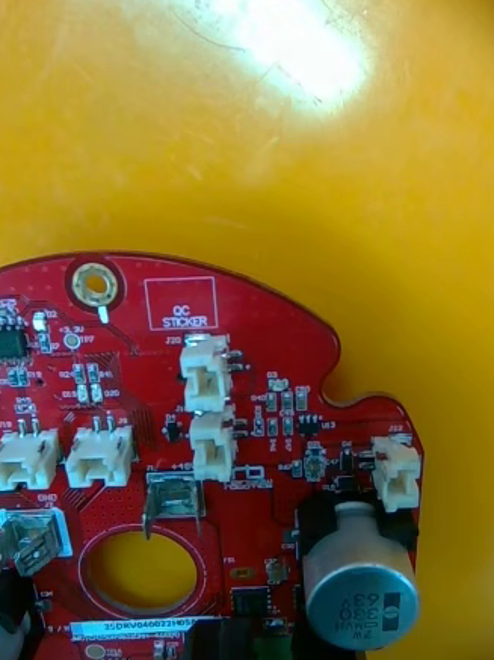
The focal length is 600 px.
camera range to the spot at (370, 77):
3.4 inches
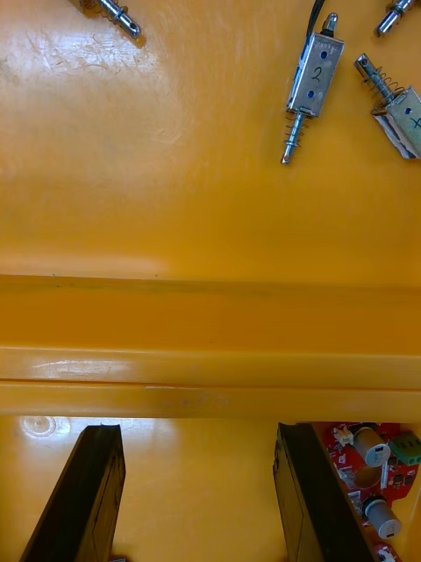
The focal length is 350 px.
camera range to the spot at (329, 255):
7.2 inches
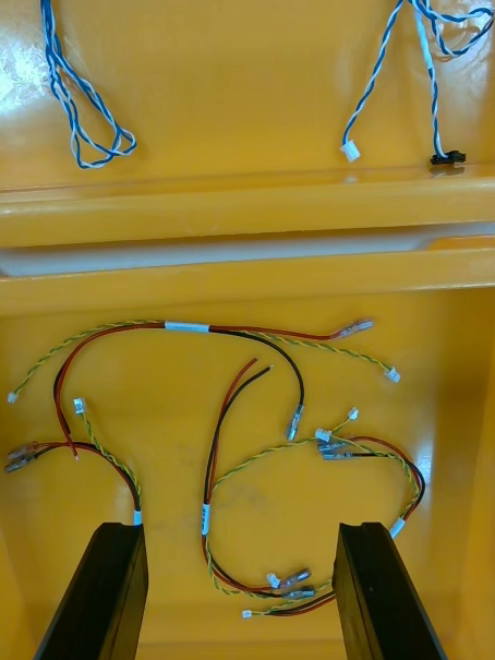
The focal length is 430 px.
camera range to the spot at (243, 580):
11.3 inches
